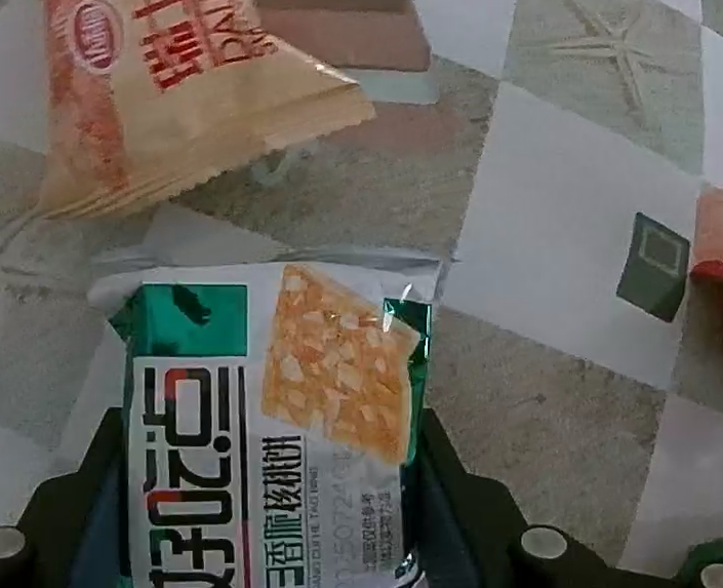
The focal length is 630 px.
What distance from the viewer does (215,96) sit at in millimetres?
109

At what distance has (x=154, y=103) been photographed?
10.6cm

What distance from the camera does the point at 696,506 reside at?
143 mm

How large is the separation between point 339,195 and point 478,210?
3.4 centimetres

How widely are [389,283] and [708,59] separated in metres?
0.148

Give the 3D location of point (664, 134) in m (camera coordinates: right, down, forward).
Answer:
(0.089, -0.044, 0.165)

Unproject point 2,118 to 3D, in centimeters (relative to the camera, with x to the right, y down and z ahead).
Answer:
(-8.8, -4.3, 13.3)

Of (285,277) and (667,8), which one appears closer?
(285,277)

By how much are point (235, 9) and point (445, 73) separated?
0.223ft

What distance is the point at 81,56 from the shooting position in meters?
0.103

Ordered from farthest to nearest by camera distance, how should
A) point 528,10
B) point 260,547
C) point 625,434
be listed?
1. point 528,10
2. point 625,434
3. point 260,547

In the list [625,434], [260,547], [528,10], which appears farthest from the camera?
[528,10]

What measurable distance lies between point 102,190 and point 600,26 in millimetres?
149

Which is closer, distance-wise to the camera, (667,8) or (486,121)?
(486,121)

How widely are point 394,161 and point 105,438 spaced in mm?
90

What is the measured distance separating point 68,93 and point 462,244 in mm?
92

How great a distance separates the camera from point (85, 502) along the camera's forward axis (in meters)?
0.083

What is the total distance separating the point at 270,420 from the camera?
3.93 inches

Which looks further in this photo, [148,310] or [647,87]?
[647,87]

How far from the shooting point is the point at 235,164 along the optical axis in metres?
0.118

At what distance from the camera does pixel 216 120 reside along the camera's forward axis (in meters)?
0.112

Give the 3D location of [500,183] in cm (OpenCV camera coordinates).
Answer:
(3.5, -2.7, 15.1)

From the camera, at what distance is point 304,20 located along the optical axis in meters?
0.152
